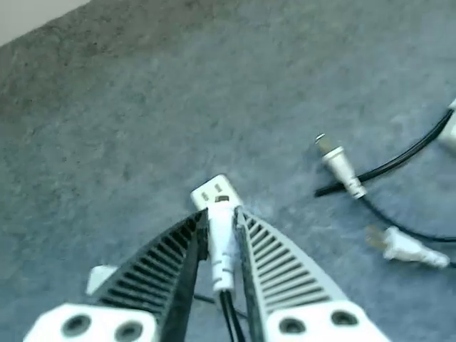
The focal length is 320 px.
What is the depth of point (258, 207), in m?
0.255
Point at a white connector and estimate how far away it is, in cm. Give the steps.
Location: (335, 158)
Edges: (321, 134), (357, 198)
Size in the image = sqrt((357 - 321)^2 + (198 - 134)^2) = 73 px
Physical size ≈ 5.7 cm
Depth = focal length * physical size / size in the image = 320 * 5.7 / 73 = 25.0 cm
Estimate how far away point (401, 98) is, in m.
0.259
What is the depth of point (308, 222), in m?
0.246
